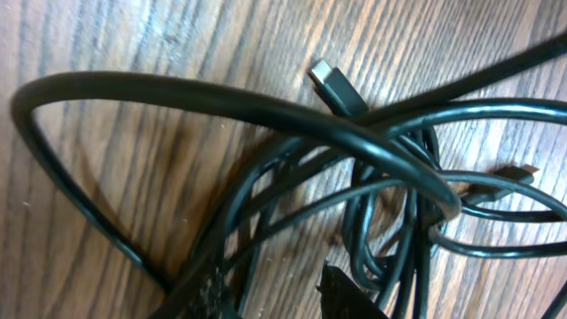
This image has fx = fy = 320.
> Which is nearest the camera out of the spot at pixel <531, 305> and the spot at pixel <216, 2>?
The spot at pixel <216, 2>
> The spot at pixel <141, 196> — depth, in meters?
0.123 metres
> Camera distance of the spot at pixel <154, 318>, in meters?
0.060 metres
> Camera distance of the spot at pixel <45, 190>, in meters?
0.114 metres
